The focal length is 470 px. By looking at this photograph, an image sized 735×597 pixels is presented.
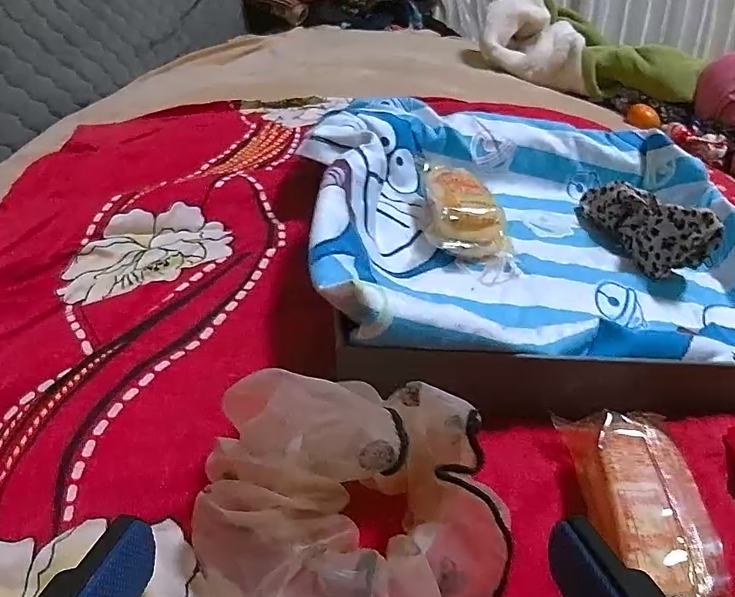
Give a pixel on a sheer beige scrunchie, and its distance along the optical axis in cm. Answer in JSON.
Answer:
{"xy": [355, 569], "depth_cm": 9.3}

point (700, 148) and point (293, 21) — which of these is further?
point (293, 21)

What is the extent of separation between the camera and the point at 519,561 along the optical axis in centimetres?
12.5

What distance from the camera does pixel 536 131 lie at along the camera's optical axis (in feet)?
1.132

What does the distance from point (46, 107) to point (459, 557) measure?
79.2cm

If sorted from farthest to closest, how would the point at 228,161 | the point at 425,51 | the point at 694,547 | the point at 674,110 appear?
the point at 425,51
the point at 674,110
the point at 228,161
the point at 694,547

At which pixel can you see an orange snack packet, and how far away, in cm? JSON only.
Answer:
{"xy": [649, 501], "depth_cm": 12.2}

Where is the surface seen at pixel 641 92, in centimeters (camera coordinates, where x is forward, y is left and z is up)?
(76.0, -52.7, 42.7)

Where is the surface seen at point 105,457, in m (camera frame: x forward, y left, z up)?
(0.138, 0.090, -0.051)

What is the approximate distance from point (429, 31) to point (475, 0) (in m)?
0.686

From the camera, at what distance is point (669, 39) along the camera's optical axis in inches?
80.59

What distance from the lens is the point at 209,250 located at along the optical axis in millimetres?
247

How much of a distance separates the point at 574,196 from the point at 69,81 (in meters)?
0.760

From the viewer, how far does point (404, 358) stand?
0.508ft

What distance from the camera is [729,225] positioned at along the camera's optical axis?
0.921 ft

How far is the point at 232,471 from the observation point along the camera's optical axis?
0.346 ft

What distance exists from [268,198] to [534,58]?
0.843 m

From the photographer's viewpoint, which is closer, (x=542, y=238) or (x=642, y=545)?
(x=642, y=545)

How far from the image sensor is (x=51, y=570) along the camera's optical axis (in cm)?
10.1
